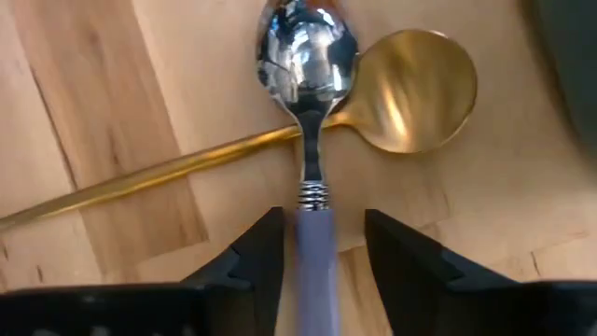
Someone named the side of the gold spoon at (409, 89) that the silver spoon at (306, 51) is on and got it right. Which side did they name, right or left? Answer: Left
If you extend the line from the silver spoon at (306, 51) through the gold spoon at (409, 89) beyond the gold spoon at (409, 89), does it keep heading right or left horizontally? Answer: Right
